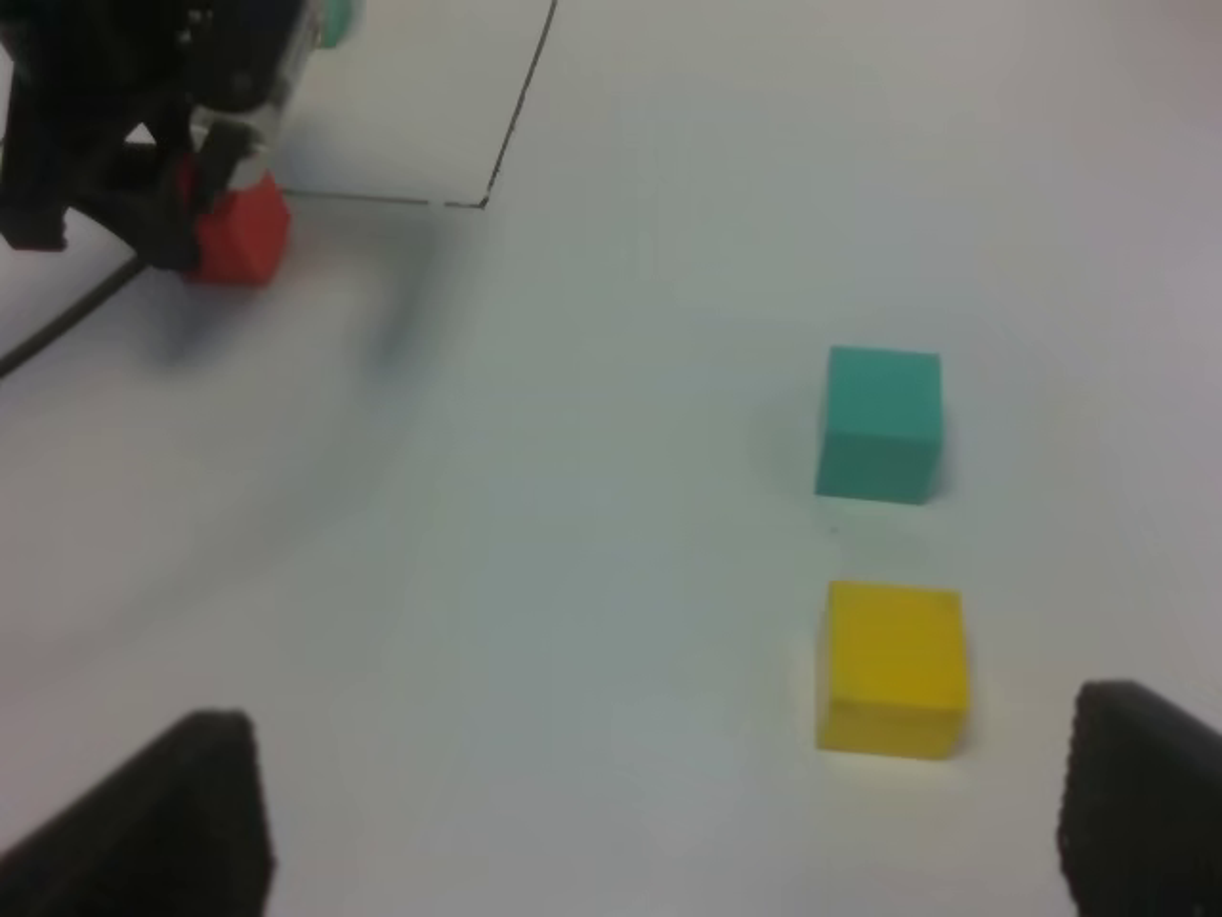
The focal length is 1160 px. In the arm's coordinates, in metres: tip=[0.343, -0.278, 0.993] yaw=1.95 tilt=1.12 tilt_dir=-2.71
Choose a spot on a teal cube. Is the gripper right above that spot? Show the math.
Teal cube: pixel (881, 423)
Spot straight below the gripper: below the image
Offset right in the image ~ 0.080 m
Offset up in the image ~ 0.216 m
Image right, in the arm's axes = (cos(yaw), sin(yaw)) = (cos(1.95), sin(1.95)) = (-0.370, 0.929)
Image up, in the arm's axes = (-sin(yaw), cos(yaw)) = (-0.929, -0.370)
Move = offset right * image right + offset up * image up = 0.080 * (-0.370, 0.929) + 0.216 * (-0.929, -0.370) = (-0.230, -0.006) m
New position = tip + move = (0.343, -0.278) + (-0.230, -0.006) = (0.113, -0.284) m
Distance to move = sqrt((-0.230)**2 + (-0.006)**2) = 0.230 m
Lined up (within 0.02 m)? 0.230 >= 0.02, so no
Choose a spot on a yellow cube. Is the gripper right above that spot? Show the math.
Yellow cube: pixel (892, 669)
Spot straight below the gripper: below the image
Offset right in the image ~ 0.068 m
Offset up in the image ~ 0.122 m
Image right, in the arm's axes = (cos(yaw), sin(yaw)) = (cos(1.95), sin(1.95)) = (-0.370, 0.929)
Image up, in the arm's axes = (-sin(yaw), cos(yaw)) = (-0.929, -0.370)
Move = offset right * image right + offset up * image up = 0.068 * (-0.370, 0.929) + 0.122 * (-0.929, -0.370) = (-0.138, 0.018) m
New position = tip + move = (0.343, -0.278) + (-0.138, 0.018) = (0.205, -0.260) m
Distance to move = sqrt((-0.138)**2 + 0.018**2) = 0.139 m
Lined up (within 0.02 m)? 0.139 >= 0.02, so no
